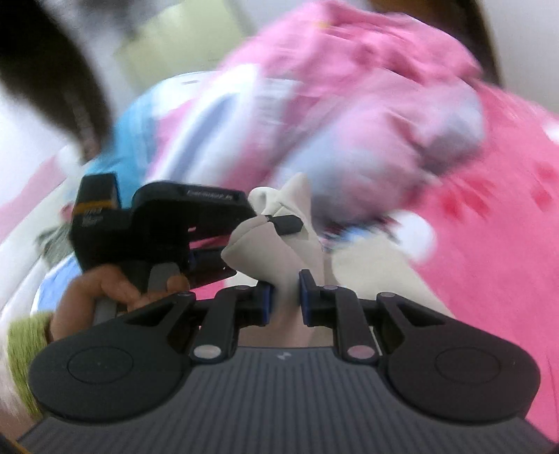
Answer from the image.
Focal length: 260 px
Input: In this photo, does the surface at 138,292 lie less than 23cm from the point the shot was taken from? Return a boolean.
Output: true
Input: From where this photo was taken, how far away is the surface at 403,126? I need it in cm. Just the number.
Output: 38.0
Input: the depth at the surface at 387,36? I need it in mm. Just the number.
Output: 516
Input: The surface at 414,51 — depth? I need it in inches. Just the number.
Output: 20.2
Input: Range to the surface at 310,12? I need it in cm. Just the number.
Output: 50.9
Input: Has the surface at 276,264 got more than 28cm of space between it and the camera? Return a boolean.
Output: false
